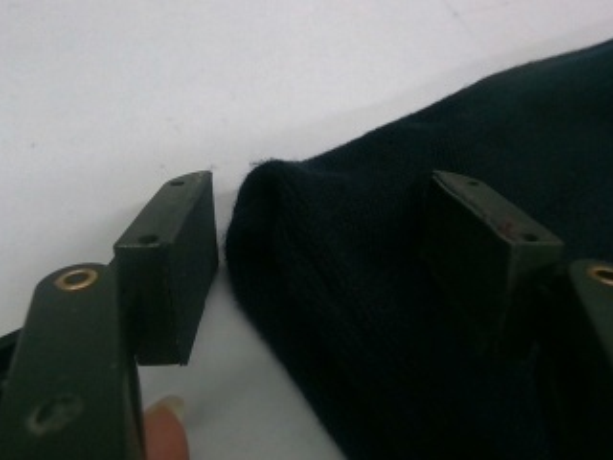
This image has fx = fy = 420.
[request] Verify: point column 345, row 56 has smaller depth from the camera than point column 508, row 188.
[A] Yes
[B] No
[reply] [B]
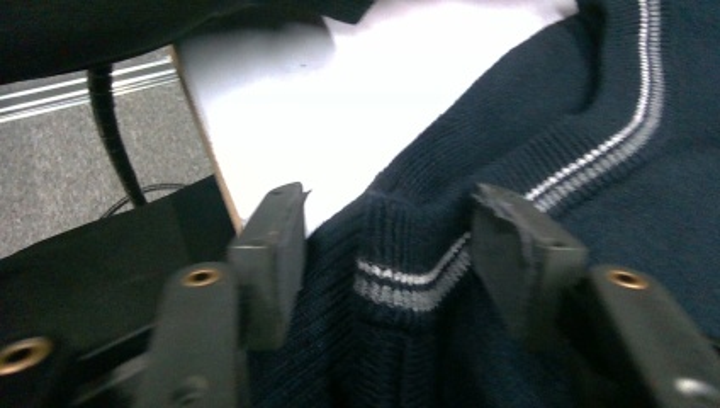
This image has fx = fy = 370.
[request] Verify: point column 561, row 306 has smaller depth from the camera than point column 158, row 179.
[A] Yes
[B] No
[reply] [A]
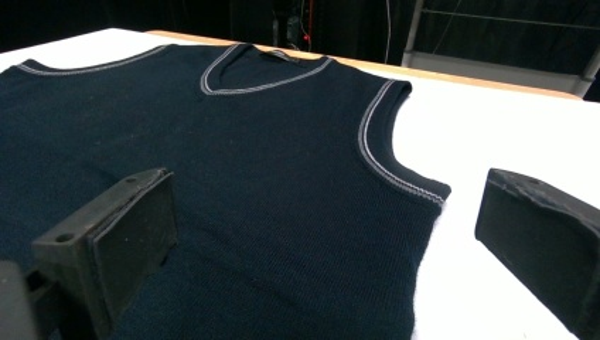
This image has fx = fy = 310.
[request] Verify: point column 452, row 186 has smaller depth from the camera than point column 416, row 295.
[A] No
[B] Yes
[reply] [A]
